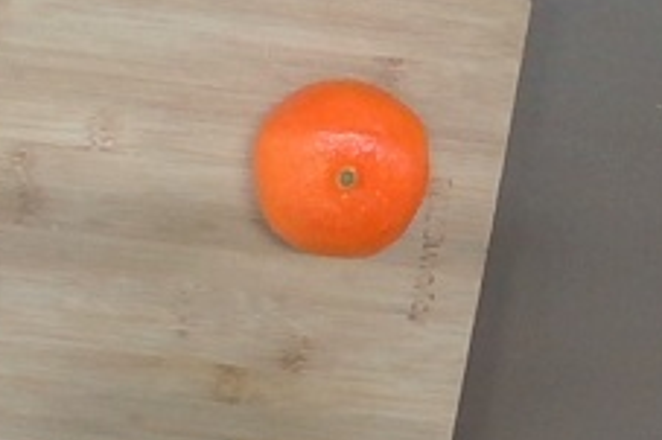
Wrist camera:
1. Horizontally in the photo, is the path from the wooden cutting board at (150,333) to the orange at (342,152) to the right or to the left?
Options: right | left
right
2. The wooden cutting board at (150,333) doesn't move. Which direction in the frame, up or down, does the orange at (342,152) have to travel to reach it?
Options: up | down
down
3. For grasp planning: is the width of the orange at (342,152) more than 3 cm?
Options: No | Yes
Yes
